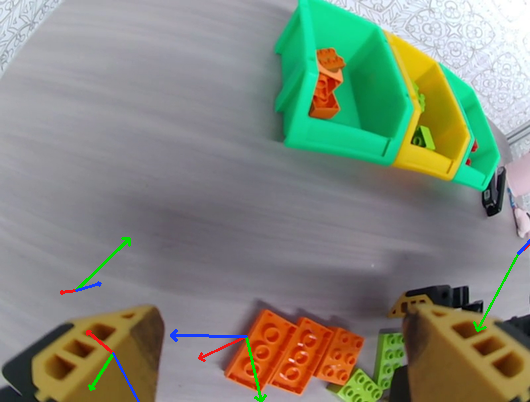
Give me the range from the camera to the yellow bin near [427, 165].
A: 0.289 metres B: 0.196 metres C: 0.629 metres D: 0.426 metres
A: 0.289 metres
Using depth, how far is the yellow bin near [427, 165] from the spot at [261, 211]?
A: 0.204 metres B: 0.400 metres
A: 0.204 metres
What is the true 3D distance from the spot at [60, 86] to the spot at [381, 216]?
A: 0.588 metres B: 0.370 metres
B: 0.370 metres
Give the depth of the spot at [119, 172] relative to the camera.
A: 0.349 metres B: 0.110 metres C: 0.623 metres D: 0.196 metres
D: 0.196 metres
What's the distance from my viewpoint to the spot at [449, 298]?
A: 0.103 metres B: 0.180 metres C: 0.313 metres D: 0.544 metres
B: 0.180 metres
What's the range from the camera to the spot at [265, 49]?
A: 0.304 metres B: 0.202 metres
A: 0.304 metres
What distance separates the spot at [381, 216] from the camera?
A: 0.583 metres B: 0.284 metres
B: 0.284 metres
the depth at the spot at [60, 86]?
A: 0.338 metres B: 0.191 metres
B: 0.191 metres
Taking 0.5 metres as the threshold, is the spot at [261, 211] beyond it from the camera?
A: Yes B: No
B: No
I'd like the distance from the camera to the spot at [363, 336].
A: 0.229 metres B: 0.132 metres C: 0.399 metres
A: 0.229 metres
